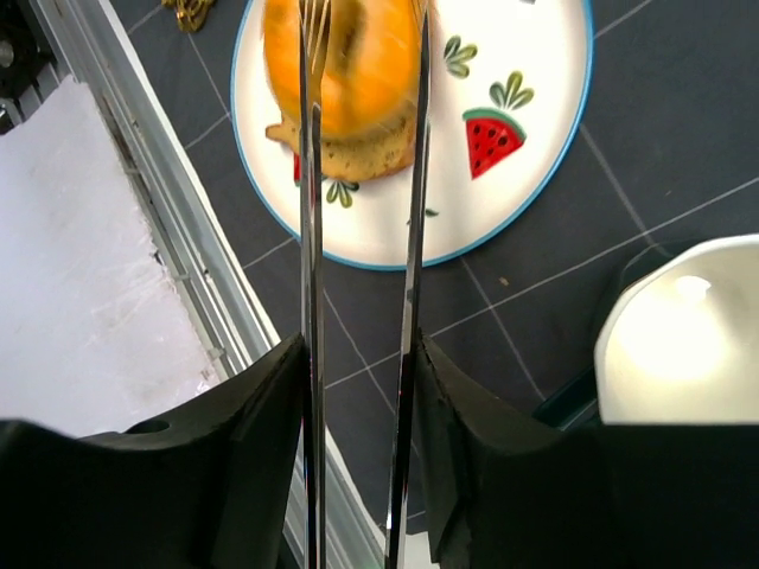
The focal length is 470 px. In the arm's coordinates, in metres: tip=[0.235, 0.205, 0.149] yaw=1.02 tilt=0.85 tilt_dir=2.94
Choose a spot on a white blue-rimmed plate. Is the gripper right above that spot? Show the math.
White blue-rimmed plate: pixel (512, 62)
Spot straight below the gripper: (452, 299)
Gap right in the image ≈ 0.032 m
Gap up in the image ≈ 0.125 m
Image right, in the arm's axes = (cos(yaw), sin(yaw)) = (cos(1.02), sin(1.02)) = (0.523, 0.852)
Image up, in the arm's axes = (-sin(yaw), cos(yaw)) = (-0.852, 0.523)
Move = gap right * image right + gap up * image up = 0.032 * (0.523, 0.852) + 0.125 * (-0.852, 0.523) = (-0.090, 0.093) m
Goal = tip + move = (0.235, 0.205) + (-0.090, 0.093) = (0.145, 0.298) m
Length of the move = sqrt((-0.090)^2 + 0.093^2) = 0.129 m
Lined up (within 0.02 m)? 0.129 >= 0.02, so no
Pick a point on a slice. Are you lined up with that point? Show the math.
Slice: pixel (496, 136)
Spot straight below the gripper: (452, 299)
Gap right in the image ≈ 0.024 m
Gap up in the image ≈ 0.089 m
Image right, in the arm's axes = (cos(yaw), sin(yaw)) = (cos(1.02), sin(1.02)) = (0.523, 0.852)
Image up, in the arm's axes = (-sin(yaw), cos(yaw)) = (-0.852, 0.523)
Move = gap right * image right + gap up * image up = 0.024 * (0.523, 0.852) + 0.089 * (-0.852, 0.523) = (-0.063, 0.067) m
Goal = tip + move = (0.235, 0.205) + (-0.063, 0.067) = (0.172, 0.272) m
Length of the move = sqrt((-0.063)^2 + 0.067^2) = 0.092 m
Lined up (within 0.02 m)? 0.092 >= 0.02, so no
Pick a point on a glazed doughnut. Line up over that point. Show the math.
Glazed doughnut: pixel (370, 80)
Spot straight below the gripper: (452, 299)
Gap right in the image ≈ -0.026 m
Gap up in the image ≈ 0.107 m
Image right, in the arm's axes = (cos(yaw), sin(yaw)) = (cos(1.02), sin(1.02)) = (0.523, 0.852)
Image up, in the arm's axes = (-sin(yaw), cos(yaw)) = (-0.852, 0.523)
Move = gap right * image right + gap up * image up = -0.026 * (0.523, 0.852) + 0.107 * (-0.852, 0.523) = (-0.105, 0.034) m
Goal = tip + move = (0.235, 0.205) + (-0.105, 0.034) = (0.130, 0.239) m
Length of the move = sqrt((-0.105)^2 + 0.034^2) = 0.110 m
Lined up before moving (within 0.02 m)? 0.110 >= 0.02, so no
